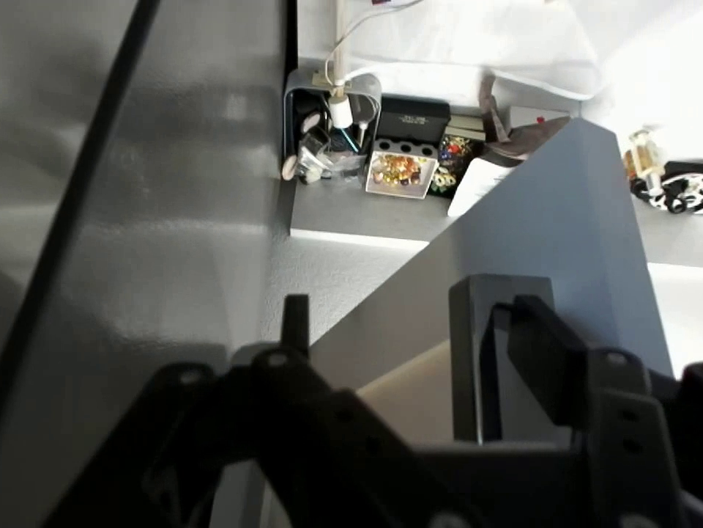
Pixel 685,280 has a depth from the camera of 99 cm.
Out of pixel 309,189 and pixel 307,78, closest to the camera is pixel 307,78.
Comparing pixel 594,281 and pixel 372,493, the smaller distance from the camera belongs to pixel 372,493.
